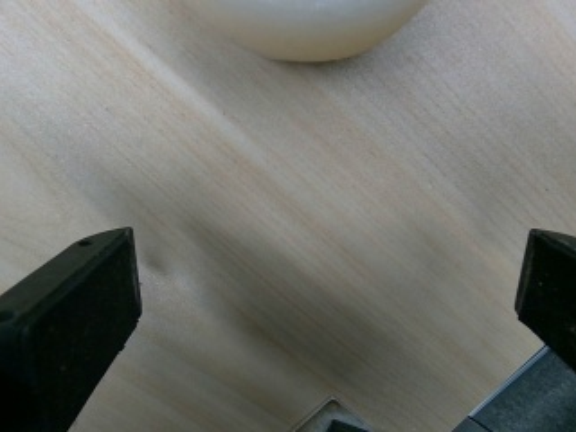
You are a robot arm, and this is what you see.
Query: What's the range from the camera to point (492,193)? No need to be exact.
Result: 11 centimeters.
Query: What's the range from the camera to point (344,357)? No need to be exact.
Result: 13 centimeters.
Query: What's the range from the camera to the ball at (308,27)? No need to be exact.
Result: 7 centimeters.
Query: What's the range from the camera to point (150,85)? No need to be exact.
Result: 10 centimeters.
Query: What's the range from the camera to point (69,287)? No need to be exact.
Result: 6 centimeters.
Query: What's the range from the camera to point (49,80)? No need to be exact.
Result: 10 centimeters.
